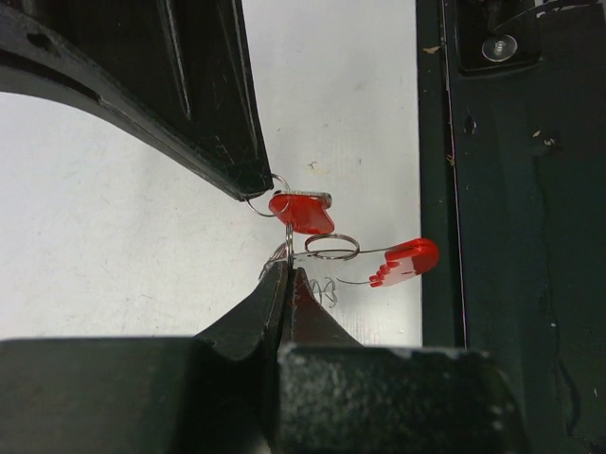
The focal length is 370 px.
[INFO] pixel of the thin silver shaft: (375, 251)
